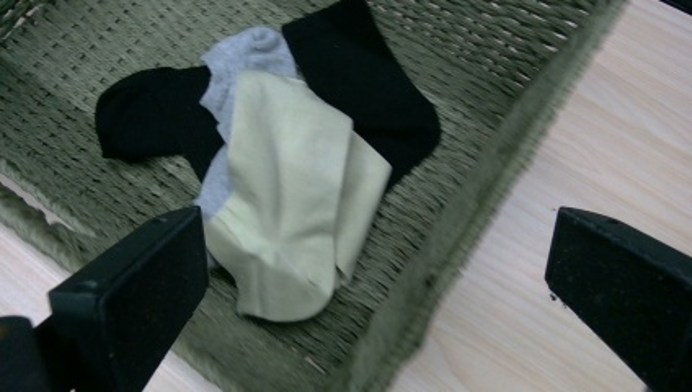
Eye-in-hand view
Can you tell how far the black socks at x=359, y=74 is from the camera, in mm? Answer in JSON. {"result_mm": 275}
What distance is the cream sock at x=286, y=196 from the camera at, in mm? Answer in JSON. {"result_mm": 228}
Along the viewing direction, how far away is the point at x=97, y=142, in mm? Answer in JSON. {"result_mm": 270}
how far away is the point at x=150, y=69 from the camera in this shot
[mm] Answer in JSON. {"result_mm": 275}
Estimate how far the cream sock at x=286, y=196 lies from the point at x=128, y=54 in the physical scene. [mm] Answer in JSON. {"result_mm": 193}
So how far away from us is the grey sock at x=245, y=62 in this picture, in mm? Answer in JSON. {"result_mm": 264}
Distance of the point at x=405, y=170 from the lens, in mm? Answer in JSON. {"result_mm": 260}
